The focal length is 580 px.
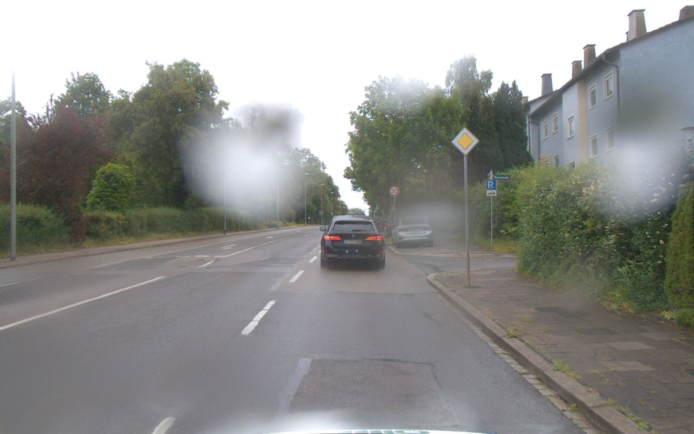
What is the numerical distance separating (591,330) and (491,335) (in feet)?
3.99

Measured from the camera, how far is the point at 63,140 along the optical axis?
88.0 ft

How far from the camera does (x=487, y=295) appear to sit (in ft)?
32.9

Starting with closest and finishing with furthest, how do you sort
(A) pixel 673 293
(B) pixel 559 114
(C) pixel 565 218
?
(A) pixel 673 293
(C) pixel 565 218
(B) pixel 559 114

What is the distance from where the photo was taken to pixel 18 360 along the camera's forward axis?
6.03m

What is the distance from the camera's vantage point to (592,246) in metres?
10.4

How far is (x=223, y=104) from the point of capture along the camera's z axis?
174ft

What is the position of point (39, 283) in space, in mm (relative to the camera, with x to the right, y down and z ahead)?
(-6501, 1380, 12133)

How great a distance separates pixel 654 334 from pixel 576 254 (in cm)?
418

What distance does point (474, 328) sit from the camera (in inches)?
311

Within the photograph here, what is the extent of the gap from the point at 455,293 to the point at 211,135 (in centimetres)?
4534

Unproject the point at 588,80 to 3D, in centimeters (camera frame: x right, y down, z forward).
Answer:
(1368, -735, 3389)

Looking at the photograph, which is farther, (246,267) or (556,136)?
(556,136)

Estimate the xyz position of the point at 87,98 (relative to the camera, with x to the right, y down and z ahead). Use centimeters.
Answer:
(-3360, -1390, 7387)

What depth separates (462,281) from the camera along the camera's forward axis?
12158 millimetres

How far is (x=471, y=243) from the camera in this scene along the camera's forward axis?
1063 inches

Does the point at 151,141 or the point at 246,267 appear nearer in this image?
the point at 246,267

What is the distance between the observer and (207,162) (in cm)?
4670

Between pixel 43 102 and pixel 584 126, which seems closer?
pixel 43 102

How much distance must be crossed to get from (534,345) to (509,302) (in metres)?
3.00

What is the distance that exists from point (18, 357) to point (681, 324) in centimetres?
765

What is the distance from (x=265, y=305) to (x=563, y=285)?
556cm

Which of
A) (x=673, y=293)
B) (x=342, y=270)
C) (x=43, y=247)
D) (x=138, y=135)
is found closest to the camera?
(x=673, y=293)
